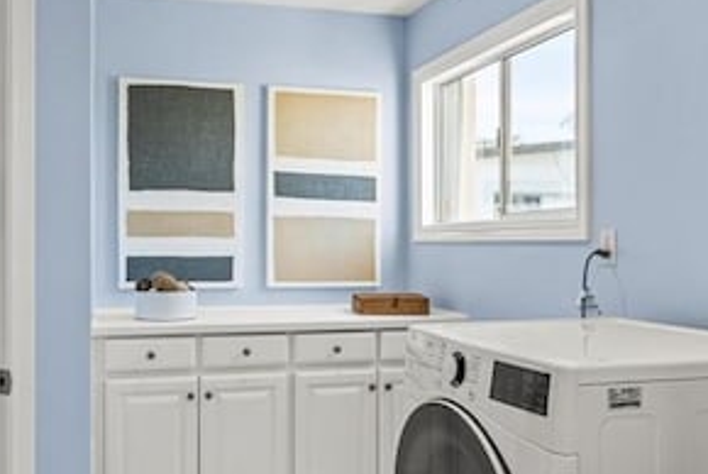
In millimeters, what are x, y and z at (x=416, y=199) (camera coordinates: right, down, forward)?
(288, -187, 3772)

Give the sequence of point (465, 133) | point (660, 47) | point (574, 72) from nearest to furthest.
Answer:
point (660, 47), point (574, 72), point (465, 133)

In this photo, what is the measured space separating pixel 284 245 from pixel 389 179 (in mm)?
649

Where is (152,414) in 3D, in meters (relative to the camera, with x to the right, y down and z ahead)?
(-0.77, 0.67, 2.80)

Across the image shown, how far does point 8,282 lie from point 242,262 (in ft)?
6.45

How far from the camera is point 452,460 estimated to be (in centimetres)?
173

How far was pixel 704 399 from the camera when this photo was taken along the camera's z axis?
1.52 metres

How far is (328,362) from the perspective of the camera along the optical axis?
306 cm

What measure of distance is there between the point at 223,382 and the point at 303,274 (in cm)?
91

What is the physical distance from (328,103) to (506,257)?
1226 mm

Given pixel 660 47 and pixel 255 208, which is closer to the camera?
pixel 660 47

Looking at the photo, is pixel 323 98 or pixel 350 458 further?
pixel 323 98

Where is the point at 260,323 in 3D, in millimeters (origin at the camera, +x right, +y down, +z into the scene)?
(-378, 339, 2933)

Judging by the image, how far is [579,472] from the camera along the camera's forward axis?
4.61 ft

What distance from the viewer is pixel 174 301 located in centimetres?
297

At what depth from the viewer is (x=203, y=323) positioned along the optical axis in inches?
114

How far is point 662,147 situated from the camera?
7.54 feet

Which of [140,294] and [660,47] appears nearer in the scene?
[660,47]

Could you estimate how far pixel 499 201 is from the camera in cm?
326

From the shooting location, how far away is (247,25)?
359 cm

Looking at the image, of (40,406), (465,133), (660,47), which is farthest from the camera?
(465,133)

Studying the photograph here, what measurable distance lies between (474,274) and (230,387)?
1137 mm

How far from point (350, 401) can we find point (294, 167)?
3.87ft
